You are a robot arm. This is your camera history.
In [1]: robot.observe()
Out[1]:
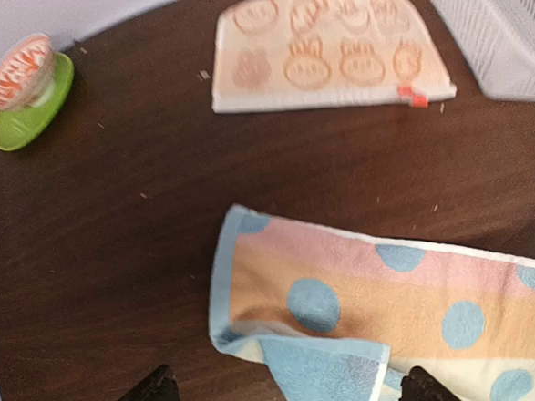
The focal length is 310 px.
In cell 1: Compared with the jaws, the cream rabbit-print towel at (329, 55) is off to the right.
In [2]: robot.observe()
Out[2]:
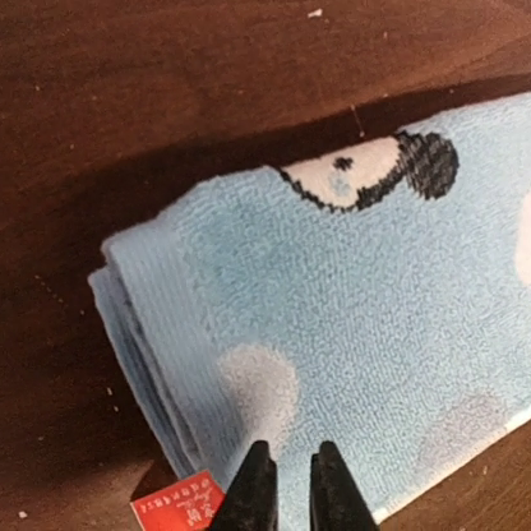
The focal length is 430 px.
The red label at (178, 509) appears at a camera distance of 10.5 cm.
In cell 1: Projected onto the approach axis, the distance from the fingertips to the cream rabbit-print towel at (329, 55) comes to 27.2 cm.
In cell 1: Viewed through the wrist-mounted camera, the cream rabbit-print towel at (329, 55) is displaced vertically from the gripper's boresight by 13.4 cm up.
